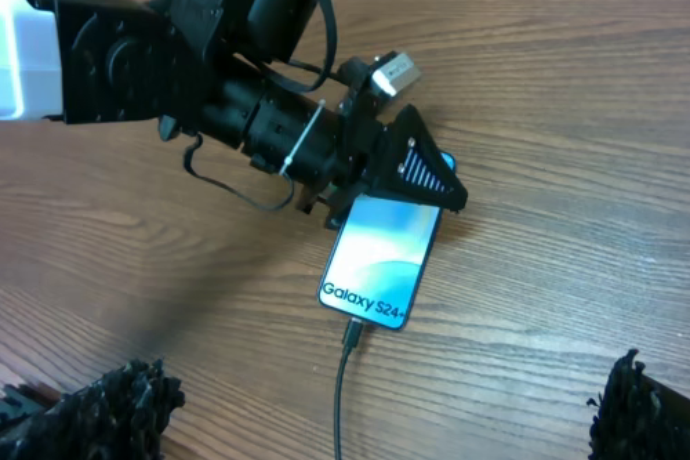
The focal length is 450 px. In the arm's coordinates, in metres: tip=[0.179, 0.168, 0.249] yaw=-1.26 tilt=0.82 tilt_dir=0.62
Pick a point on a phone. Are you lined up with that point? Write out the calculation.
Phone: at (378, 260)
Spot straight below the gripper: (498, 385)
Gap right in the picture ≈ -0.087 m
Gap up in the picture ≈ 0.095 m
Picture right, in the arm's axes = (cos(yaw), sin(yaw)) = (cos(-1.26), sin(-1.26)) = (0.306, -0.952)
Picture up, in the arm's axes = (-sin(yaw), cos(yaw)) = (0.952, 0.306)
Move = gap right * picture right + gap up * picture up = -0.087 * (0.306, -0.952) + 0.095 * (0.952, 0.306) = (0.064, 0.112) m
Target = tip + move = (0.179, 0.168) + (0.064, 0.112) = (0.243, 0.280) m
Distance to move = sqrt(0.064^2 + 0.112^2) = 0.129 m
Lined up (within 0.02 m)? 0.129 >= 0.02, so no
